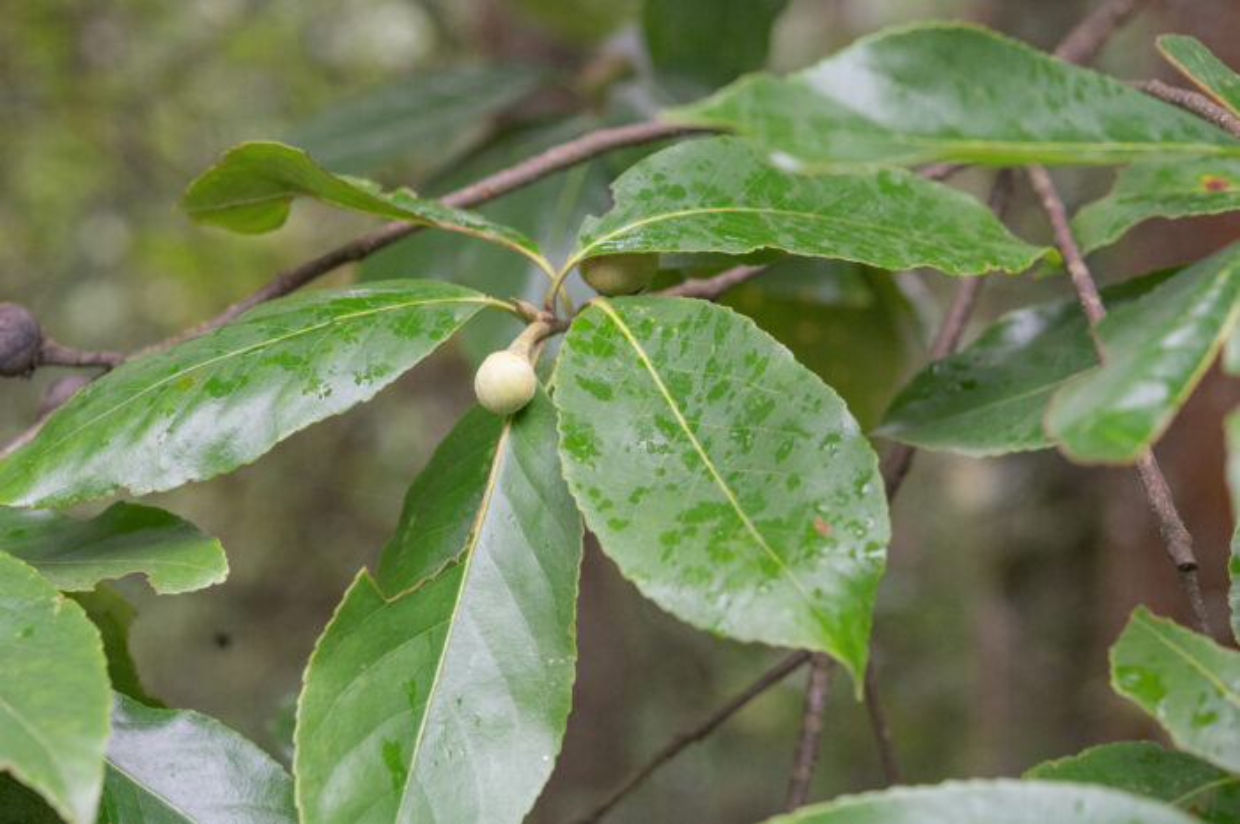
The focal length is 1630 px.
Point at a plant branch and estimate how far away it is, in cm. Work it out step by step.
Position in the image: (1147, 458)
Opposite edges: (1037, 167), (1207, 631)
Apparent size = sqrt((1207 - 1037)**2 + (631 - 167)**2) = 494 px
True size ~ 9.1 cm
Distance = focal length * true size / apparent size = 1630 * 9.1 / 494 = 30.0 cm
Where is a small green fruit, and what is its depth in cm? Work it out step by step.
Position in the image: (619, 272)
Opposite edges: (581, 275), (658, 268)
Apparent size = sqrt((658 - 581)**2 + (275 - 268)**2) = 77 px
True size ~ 1.5 cm
Distance = focal length * true size / apparent size = 1630 * 1.5 / 77 = 31.8 cm
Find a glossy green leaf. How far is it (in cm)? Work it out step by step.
Position in the image: (798, 215)
Opposite edges: (585, 222), (1042, 250)
Apparent size = sqrt((1042 - 585)**2 + (250 - 222)**2) = 458 px
True size ~ 8.8 cm
Distance = focal length * true size / apparent size = 1630 * 8.8 / 458 = 31.3 cm
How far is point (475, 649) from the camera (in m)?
0.289
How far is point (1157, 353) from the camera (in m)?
0.238
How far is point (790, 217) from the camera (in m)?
0.310
